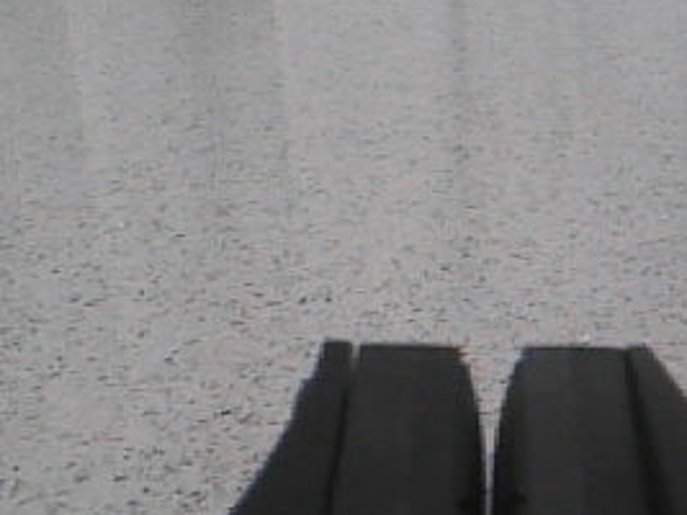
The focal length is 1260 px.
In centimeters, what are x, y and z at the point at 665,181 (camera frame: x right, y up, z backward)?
(11.3, 2.6, -43.4)

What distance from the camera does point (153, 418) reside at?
0.315 meters

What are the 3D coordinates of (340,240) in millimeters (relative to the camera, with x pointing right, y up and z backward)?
(-1, 5, -404)

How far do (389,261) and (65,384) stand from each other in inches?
4.06

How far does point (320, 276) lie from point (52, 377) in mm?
83

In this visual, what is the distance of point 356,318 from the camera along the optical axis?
1.166 ft

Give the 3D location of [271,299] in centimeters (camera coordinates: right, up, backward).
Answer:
(-2.0, -1.2, -36.9)

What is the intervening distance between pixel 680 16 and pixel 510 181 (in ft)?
0.813

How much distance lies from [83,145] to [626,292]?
9.31 inches

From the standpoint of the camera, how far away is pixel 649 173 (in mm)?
440

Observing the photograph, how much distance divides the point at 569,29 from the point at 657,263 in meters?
0.280

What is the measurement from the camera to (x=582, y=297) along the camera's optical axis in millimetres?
357

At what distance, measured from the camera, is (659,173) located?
1.442 ft

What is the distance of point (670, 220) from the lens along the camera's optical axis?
1.325 ft

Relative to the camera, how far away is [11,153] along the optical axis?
19.54 inches

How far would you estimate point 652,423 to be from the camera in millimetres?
99

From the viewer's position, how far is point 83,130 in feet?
1.698

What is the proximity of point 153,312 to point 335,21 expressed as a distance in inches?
12.75
